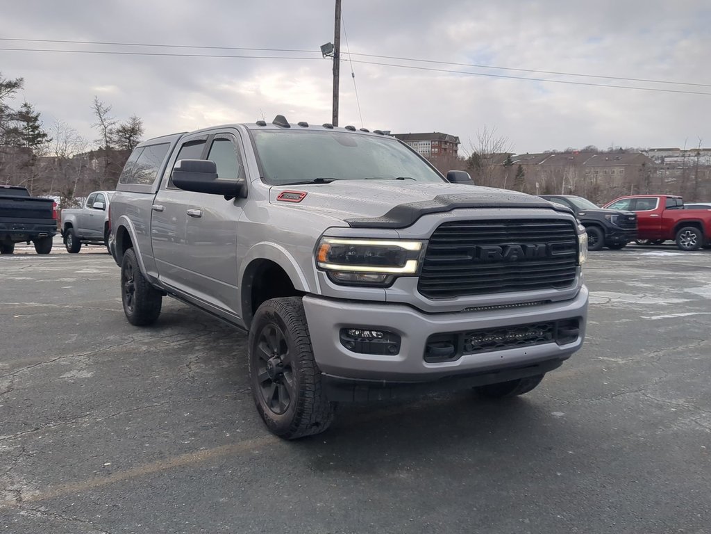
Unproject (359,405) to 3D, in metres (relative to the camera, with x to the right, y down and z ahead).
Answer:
(0.03, 0.96, 3.98)

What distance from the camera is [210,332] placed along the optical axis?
19.4ft

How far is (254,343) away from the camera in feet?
11.5

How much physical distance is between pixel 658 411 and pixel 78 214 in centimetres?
1633

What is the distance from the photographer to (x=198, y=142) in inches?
200

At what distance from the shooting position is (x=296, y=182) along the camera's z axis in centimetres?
393

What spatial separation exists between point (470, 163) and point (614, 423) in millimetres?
26859

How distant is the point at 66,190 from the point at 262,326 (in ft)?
148

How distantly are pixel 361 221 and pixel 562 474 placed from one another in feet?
5.58

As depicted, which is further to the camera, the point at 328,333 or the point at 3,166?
the point at 3,166

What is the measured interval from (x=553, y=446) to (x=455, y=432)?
57 cm

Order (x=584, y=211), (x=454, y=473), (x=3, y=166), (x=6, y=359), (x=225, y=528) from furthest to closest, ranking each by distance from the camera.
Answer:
(x=3, y=166) → (x=584, y=211) → (x=6, y=359) → (x=454, y=473) → (x=225, y=528)

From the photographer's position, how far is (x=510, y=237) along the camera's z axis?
122 inches

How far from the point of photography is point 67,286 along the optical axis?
871 cm

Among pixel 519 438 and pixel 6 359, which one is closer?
pixel 519 438

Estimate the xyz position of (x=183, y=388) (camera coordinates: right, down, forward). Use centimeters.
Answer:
(-127, 90, 422)

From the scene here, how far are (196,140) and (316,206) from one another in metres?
2.38

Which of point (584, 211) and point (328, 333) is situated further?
point (584, 211)

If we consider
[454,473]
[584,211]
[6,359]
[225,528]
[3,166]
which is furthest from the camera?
[3,166]

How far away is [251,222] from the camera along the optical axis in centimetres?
369

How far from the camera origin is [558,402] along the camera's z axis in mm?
4059

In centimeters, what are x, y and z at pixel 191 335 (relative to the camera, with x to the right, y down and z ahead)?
(-167, 70, 579)

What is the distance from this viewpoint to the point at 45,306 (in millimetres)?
7082
